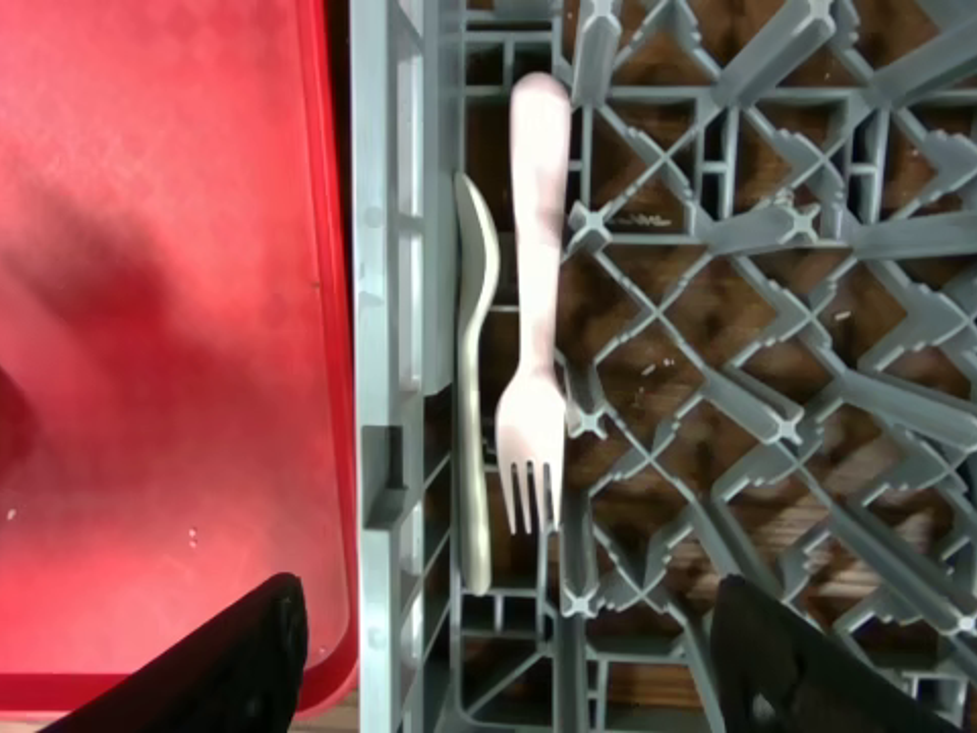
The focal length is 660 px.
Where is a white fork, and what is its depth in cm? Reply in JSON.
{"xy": [536, 387], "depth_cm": 22.8}
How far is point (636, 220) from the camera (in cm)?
24.8
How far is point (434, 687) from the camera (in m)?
0.25
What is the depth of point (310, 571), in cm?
28.9
